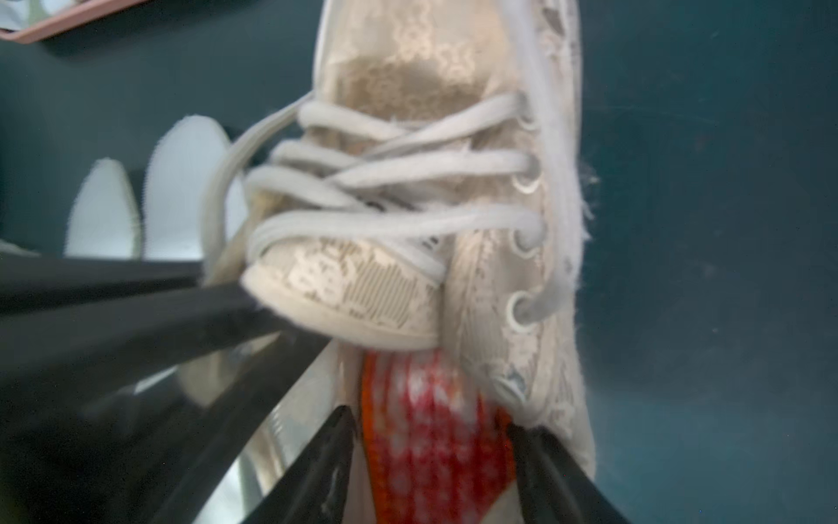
- What side-to-side motion aligns the claw with the tongue at pixel <345, 295>? Answer in cm.
= left 1.8
- What side-to-side motion aligns the claw with the red patterned insole at pixel <435, 431>? Answer in cm.
= right 0.3
- What's the z-distance of the red patterned insole at pixel <435, 431> from the camera? Answer in cm.
= 8.7
- Does the robot need to move its hand up or down, as its camera sees things, to point at the tongue at pixel <345, 295>?
= up
